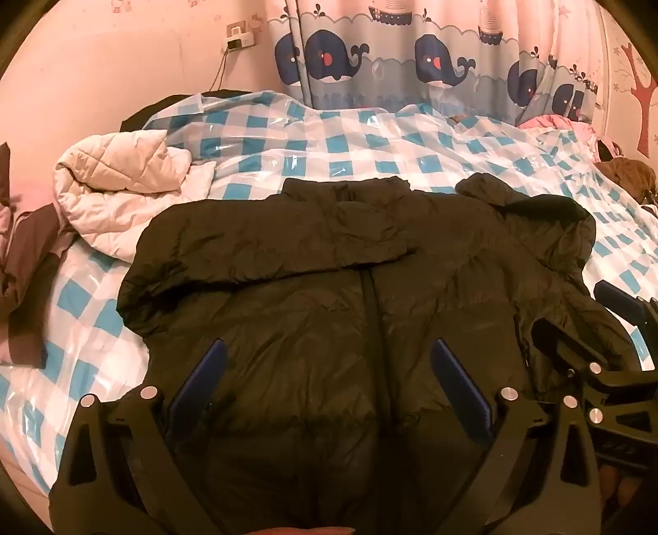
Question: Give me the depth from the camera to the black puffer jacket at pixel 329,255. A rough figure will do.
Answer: About 0.34 meters

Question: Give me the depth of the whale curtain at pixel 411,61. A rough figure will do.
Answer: About 0.70 meters

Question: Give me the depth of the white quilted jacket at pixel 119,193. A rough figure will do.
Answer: About 0.33 meters

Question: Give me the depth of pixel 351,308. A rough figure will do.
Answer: About 0.27 meters

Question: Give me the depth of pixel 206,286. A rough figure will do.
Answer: About 0.28 meters

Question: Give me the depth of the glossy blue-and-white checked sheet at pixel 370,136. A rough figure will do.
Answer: About 0.64 meters

